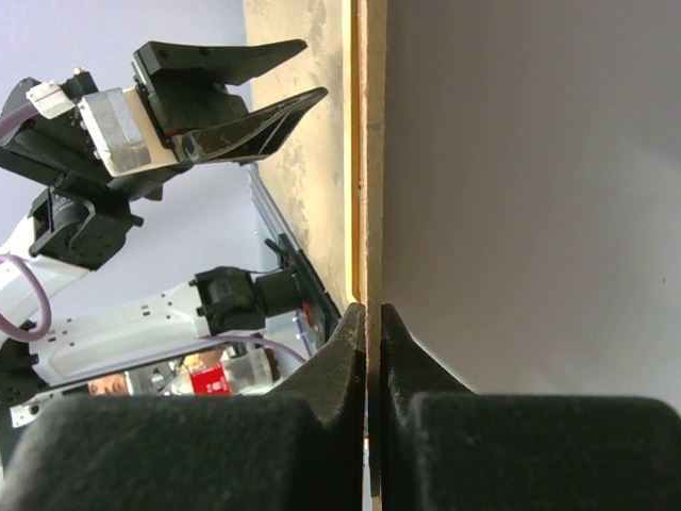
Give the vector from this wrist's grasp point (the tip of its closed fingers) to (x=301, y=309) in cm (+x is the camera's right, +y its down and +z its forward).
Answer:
(-6.8, 6.4, 56.0)

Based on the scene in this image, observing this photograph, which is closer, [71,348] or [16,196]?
[71,348]

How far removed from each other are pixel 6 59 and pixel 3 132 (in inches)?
15.43

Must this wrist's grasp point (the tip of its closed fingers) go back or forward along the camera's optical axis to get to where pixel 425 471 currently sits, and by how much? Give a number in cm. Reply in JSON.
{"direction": "back", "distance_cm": 11.7}

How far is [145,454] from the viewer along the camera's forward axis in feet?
0.11

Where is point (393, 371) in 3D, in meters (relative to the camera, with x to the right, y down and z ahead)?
(0.010, 0.022, 0.087)

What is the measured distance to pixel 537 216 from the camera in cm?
22.7

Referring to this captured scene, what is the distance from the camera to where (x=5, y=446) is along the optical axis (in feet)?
3.95

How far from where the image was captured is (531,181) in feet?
0.74

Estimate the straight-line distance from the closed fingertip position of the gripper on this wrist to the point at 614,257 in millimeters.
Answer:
115

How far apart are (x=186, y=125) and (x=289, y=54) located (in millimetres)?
106

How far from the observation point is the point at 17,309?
46.9 centimetres

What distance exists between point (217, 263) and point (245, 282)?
342 mm

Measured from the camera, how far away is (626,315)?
0.19 metres

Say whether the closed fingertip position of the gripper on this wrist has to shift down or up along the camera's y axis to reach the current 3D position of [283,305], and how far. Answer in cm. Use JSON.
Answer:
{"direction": "down", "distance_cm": 5.3}

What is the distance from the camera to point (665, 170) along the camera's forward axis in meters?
0.16

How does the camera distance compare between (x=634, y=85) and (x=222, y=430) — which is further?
(x=634, y=85)

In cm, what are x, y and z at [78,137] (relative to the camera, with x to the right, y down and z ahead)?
(-19.8, -8.9, 36.6)

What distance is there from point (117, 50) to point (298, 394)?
0.75 metres

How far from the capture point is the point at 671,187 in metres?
0.16

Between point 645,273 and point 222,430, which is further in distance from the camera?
point 645,273

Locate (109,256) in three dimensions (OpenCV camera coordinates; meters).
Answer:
(-0.220, 0.001, 0.459)

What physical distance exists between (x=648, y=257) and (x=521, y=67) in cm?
10.5

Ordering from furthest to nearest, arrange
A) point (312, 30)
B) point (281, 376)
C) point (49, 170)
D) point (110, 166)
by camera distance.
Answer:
point (281, 376)
point (312, 30)
point (49, 170)
point (110, 166)

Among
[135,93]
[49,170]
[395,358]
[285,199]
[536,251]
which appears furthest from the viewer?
[285,199]

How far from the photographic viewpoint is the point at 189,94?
36.0 cm

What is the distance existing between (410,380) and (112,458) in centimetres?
5.8
